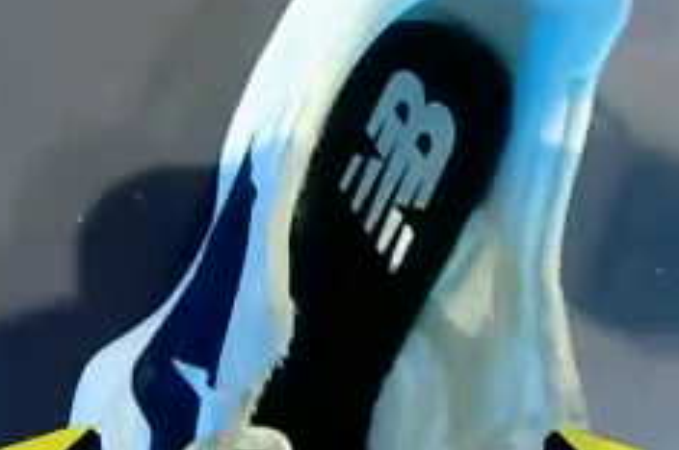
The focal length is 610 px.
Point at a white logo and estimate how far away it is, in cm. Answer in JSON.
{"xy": [411, 128], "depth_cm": 18.9}
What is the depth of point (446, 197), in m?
0.186
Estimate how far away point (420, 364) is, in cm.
17.6
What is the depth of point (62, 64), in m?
0.196
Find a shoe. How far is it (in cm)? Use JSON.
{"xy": [359, 364], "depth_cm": 18.1}
